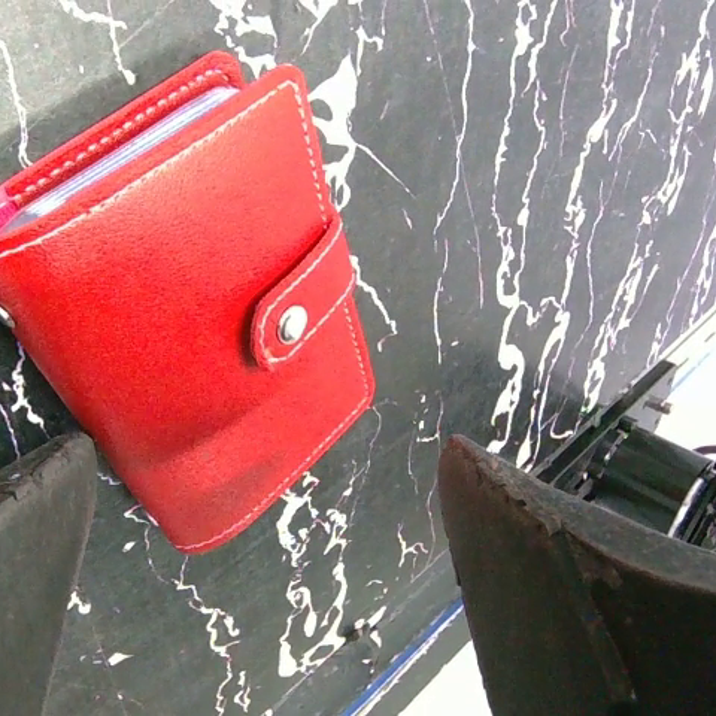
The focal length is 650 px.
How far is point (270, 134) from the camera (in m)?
0.132
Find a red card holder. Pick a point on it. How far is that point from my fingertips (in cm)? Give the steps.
Where the fingertips would meet: at (264, 441), depth ≈ 14.9 cm
Red card holder: at (169, 290), depth ≈ 13.0 cm
Forward = object depth − fingertip depth = 13.0 − 14.9 = -1.9 cm
Right of the fingertips ≈ -1.9 cm
Down from the fingertips ≈ -3.3 cm
Total distance = √(forward² + right² + down²) = √((-1.9)² + (-1.9)² + (-3.3)²) = 4.3 cm
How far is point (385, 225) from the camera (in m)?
0.203
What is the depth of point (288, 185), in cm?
14.0
